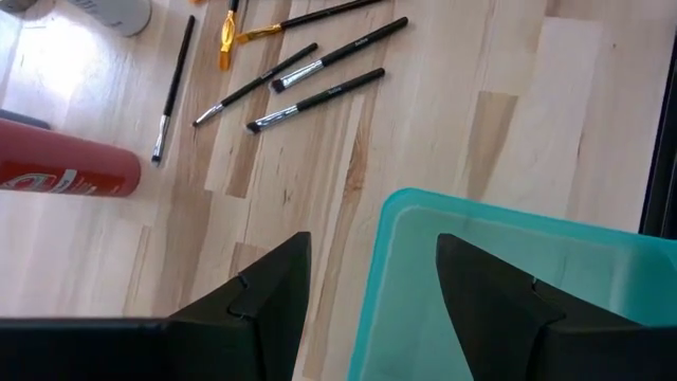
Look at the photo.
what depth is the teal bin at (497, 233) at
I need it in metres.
0.275 m
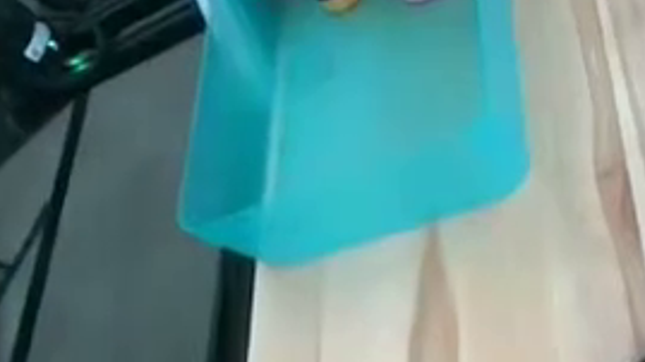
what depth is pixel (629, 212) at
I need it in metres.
0.347 m
